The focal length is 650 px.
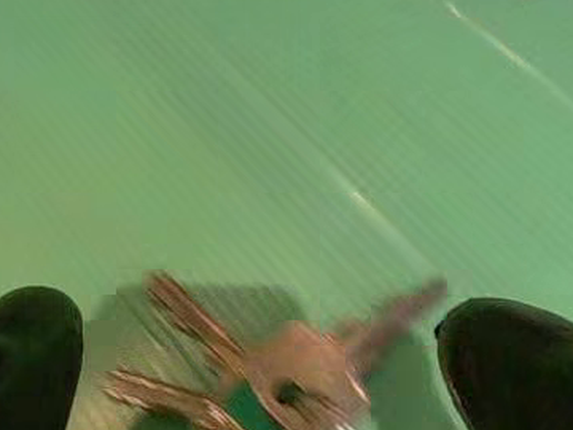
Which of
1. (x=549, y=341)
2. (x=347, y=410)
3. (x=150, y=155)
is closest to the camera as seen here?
(x=549, y=341)

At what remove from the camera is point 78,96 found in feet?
0.57

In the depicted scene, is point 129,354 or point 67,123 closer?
point 129,354

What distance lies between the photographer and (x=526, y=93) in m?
0.18

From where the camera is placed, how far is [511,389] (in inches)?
3.37

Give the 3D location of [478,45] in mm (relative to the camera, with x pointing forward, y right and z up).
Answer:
(186, 52, 46)

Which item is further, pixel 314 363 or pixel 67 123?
pixel 67 123

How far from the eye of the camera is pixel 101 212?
15.8cm

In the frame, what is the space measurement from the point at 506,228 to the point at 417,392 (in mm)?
48

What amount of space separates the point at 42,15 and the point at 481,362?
160 millimetres

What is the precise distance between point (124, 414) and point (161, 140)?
7.2 centimetres

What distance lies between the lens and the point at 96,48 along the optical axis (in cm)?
18.4

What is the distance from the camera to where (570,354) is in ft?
0.26

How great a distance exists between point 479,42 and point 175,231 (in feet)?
0.33

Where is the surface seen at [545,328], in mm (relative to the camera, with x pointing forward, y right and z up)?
(87, 34, -15)

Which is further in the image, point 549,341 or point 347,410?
point 347,410

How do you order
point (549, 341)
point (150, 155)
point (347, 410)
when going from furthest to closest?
1. point (150, 155)
2. point (347, 410)
3. point (549, 341)

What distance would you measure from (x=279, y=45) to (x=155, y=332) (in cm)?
8.9

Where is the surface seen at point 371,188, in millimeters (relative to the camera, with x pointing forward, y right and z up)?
(163, 21, 6)

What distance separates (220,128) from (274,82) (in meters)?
0.02

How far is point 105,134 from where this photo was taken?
169mm

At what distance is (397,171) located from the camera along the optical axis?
16.6 centimetres

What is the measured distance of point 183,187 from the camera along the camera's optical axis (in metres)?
0.16
